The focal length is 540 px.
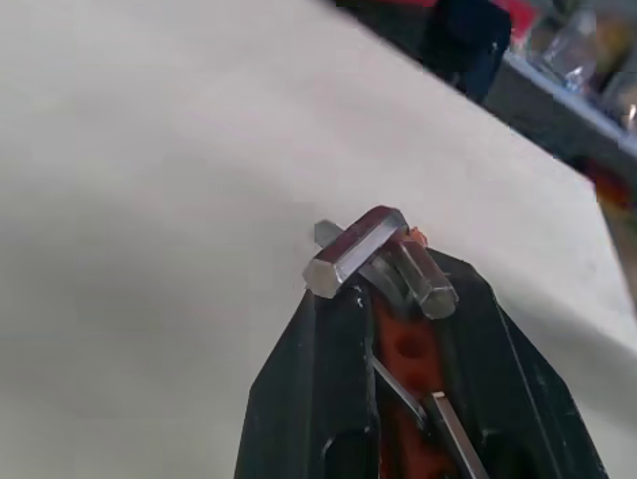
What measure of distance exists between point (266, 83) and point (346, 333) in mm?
353

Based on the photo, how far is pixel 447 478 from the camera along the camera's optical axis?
0.062 meters

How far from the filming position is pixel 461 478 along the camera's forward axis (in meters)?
0.061

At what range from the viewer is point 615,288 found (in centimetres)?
46.1

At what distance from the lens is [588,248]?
0.497 metres

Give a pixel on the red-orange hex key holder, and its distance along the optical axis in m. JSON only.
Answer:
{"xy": [407, 443], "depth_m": 0.065}

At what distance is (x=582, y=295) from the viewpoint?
41.7cm

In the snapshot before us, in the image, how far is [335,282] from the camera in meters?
0.075

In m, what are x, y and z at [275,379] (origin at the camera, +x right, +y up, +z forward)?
(-0.005, -0.017, 0.067)

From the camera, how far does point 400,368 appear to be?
0.235ft

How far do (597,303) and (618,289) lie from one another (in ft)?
0.202

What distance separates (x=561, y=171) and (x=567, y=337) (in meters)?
0.362

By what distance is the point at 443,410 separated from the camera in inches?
2.51

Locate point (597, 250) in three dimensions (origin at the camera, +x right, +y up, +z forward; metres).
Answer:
(0.269, -0.011, 0.504)

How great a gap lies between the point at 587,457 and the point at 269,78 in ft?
1.261
